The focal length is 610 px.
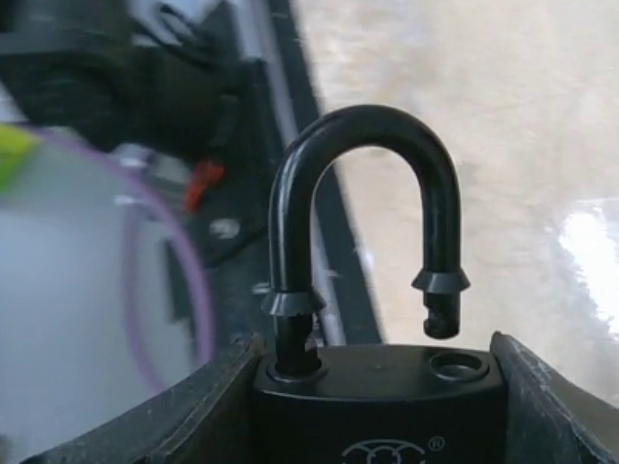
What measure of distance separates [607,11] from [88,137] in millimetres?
283

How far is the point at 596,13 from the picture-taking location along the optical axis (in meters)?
0.25

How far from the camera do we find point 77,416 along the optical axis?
50.6 centimetres

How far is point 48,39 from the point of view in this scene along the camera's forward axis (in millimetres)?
319

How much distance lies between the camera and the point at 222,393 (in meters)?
0.10

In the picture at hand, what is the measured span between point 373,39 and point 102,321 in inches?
12.34

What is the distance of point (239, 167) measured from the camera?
407mm

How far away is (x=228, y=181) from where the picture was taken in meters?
0.41

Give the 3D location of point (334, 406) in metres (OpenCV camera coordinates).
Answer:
(0.005, 0.031, 0.107)

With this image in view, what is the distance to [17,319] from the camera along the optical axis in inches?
25.07

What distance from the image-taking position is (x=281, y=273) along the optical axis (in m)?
0.12

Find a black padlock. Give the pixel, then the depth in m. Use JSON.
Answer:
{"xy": [378, 457], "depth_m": 0.107}

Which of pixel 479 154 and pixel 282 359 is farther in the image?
pixel 479 154

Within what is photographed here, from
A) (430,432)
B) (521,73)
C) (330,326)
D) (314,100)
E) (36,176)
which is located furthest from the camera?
(36,176)

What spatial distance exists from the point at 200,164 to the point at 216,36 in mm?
103

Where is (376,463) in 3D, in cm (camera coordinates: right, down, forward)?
(1.2, 4.2, 10.7)

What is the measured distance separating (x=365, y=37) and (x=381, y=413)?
293 mm

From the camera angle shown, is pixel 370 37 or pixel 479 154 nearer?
pixel 479 154
